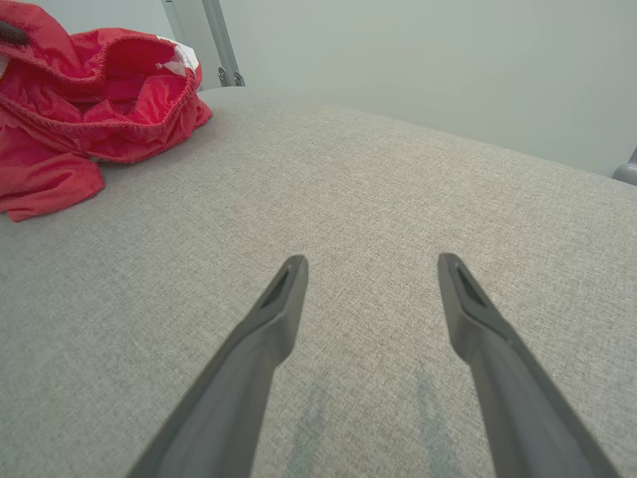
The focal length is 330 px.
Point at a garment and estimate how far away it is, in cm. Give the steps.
Position in the image: (63, 112)
Edges: (48, 214), (94, 29)
Apparent size = √((94 − 48)² + (214 − 29)²) = 191 px
Actual size ≈ 16.8 cm
Distance from the camera = focal length × actual size / apparent size = 330 × 16.8 / 191 = 29.0 cm
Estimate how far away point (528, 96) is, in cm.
54.8
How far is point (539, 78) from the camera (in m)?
0.52
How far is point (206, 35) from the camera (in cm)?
90.2
